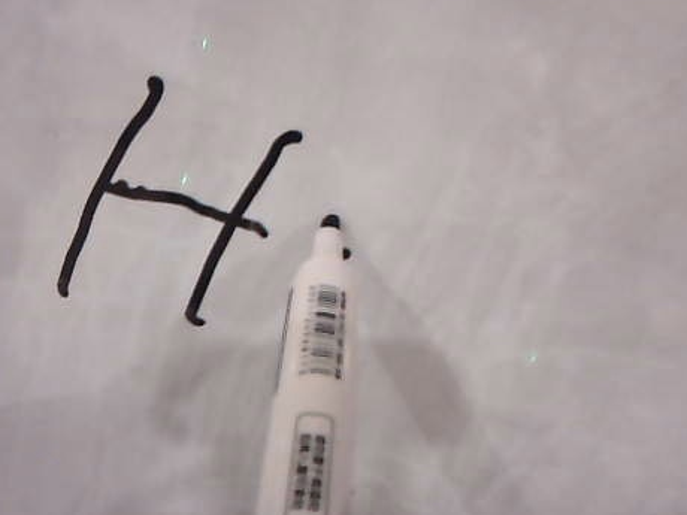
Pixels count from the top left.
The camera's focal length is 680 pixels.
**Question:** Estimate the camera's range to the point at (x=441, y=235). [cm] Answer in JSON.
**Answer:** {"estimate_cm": 16.2}

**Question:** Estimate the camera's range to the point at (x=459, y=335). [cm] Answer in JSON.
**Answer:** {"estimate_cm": 16.7}

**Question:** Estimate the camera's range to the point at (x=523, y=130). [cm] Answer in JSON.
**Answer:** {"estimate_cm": 15.3}

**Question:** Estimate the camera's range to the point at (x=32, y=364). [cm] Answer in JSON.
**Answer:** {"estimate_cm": 19.0}

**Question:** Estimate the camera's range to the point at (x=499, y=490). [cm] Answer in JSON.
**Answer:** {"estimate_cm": 17.5}

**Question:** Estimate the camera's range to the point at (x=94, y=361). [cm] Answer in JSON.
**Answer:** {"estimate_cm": 18.7}

